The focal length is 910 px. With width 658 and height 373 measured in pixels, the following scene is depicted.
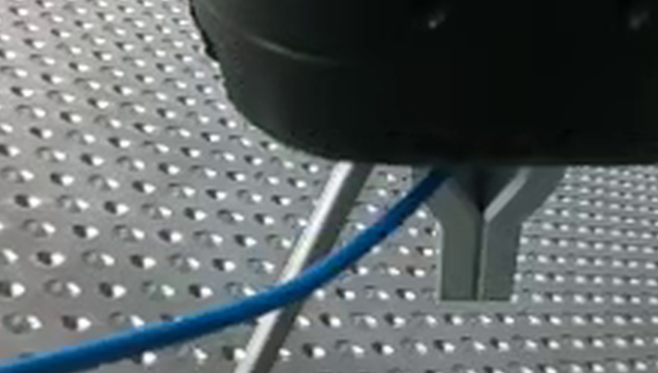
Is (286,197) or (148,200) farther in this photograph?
(286,197)

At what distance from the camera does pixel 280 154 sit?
1.296 ft

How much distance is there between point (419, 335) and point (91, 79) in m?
0.172

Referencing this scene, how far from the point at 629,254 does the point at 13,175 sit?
1.004 ft

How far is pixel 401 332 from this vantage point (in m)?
0.315

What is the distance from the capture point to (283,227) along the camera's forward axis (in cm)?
34.5

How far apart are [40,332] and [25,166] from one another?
0.081 metres

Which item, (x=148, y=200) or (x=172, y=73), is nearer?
(x=148, y=200)

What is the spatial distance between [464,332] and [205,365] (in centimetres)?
11.0

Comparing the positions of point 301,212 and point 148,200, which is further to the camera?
point 301,212

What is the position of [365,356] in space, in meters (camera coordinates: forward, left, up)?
(0.295, -0.012, -0.055)

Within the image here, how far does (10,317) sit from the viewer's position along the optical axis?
249 mm

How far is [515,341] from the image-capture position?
341 millimetres

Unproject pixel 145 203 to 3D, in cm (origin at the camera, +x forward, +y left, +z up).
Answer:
(32.1, 6.3, -0.6)

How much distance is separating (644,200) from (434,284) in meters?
0.251

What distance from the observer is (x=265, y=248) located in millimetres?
327

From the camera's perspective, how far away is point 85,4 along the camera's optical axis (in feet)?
1.462

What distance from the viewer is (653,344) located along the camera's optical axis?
15.27 inches

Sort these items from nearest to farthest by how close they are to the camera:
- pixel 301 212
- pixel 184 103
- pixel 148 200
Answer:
pixel 148 200 < pixel 301 212 < pixel 184 103

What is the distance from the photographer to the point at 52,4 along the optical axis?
1.413 feet

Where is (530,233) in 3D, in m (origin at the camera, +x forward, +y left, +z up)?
(0.436, -0.098, -0.022)

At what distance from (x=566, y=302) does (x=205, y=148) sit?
0.166 metres

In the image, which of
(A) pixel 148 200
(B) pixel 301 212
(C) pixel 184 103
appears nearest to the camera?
(A) pixel 148 200
